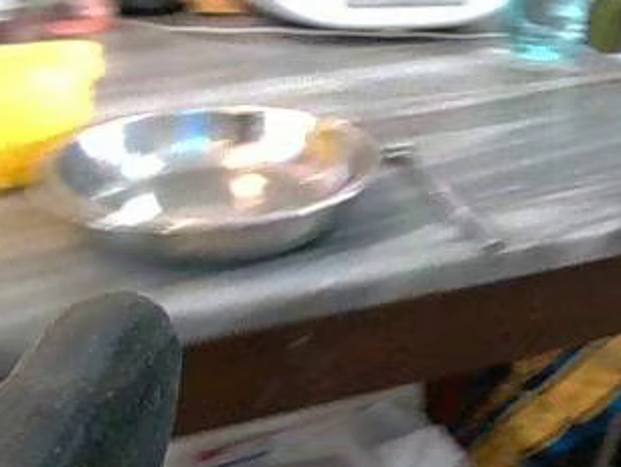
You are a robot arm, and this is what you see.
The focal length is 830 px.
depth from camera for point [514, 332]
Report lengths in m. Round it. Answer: 0.44 m
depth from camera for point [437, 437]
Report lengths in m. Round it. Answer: 0.92 m
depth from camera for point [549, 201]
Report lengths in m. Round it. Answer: 0.44 m
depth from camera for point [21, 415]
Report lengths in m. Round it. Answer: 0.07 m
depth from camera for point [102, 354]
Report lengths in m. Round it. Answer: 0.08 m
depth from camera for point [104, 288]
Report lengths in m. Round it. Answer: 0.36 m
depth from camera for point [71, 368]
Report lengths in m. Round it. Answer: 0.08 m
